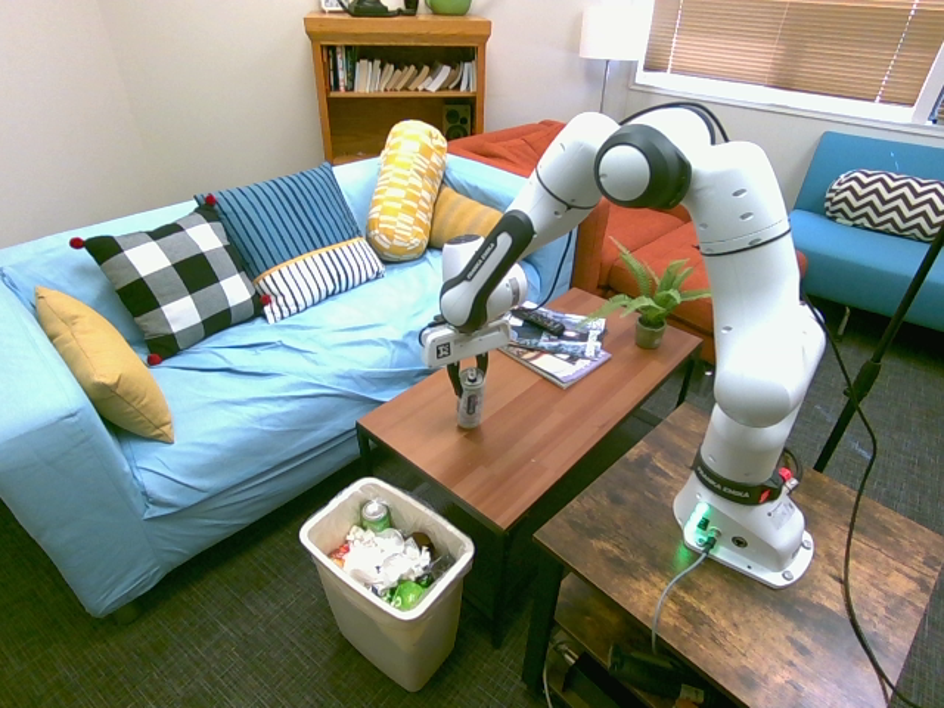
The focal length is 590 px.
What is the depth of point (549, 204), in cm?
87.5
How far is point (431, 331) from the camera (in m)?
1.16
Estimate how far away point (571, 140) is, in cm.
82.5
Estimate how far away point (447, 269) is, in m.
1.10
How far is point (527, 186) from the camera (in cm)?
90.2
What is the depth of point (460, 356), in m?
1.20
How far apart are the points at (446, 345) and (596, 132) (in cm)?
51.9
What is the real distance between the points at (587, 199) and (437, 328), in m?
0.42
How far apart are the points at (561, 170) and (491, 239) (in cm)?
15.1
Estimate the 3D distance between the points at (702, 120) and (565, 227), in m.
0.23
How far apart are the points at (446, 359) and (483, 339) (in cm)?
8.8
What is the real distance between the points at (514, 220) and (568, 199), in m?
0.09
